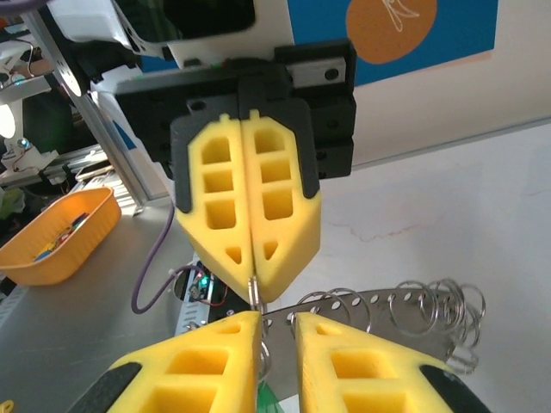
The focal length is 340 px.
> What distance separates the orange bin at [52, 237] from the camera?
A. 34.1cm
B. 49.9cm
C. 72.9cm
C. 72.9cm
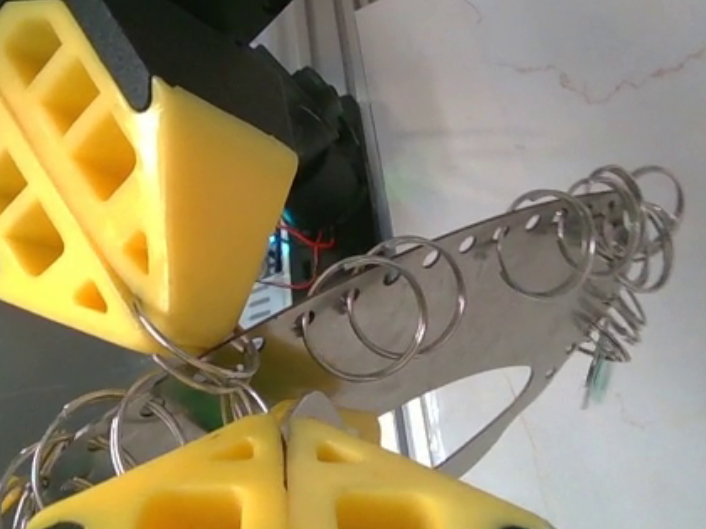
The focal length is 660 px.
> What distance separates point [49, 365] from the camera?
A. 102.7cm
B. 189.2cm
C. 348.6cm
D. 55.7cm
D. 55.7cm
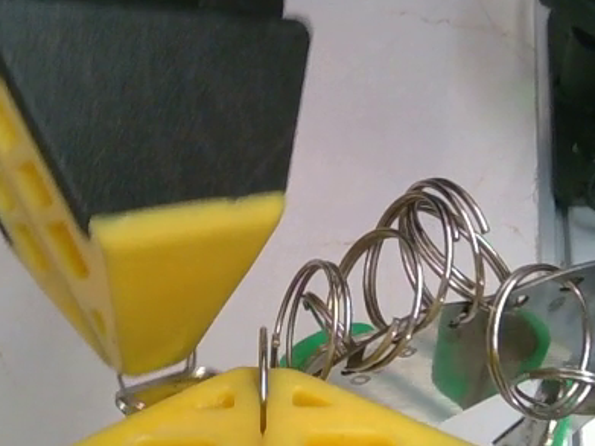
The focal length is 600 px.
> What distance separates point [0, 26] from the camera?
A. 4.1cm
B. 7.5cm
B. 7.5cm
